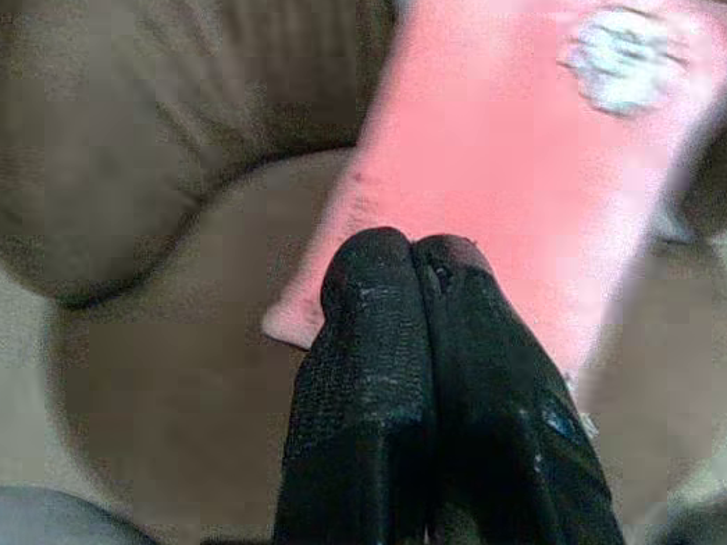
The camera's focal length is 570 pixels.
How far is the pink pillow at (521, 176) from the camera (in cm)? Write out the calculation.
Real size ≈ 25.0 cm
Opposite edges: (372, 113), (647, 230)
Apparent size = √((647 - 372)² + (230 - 113)²) = 299 px
Depth = focal length × real size / apparent size = 570 × 25.0 / 299 = 47.7 cm
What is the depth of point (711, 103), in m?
0.45
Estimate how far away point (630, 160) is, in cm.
44.2
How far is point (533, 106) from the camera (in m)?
0.46
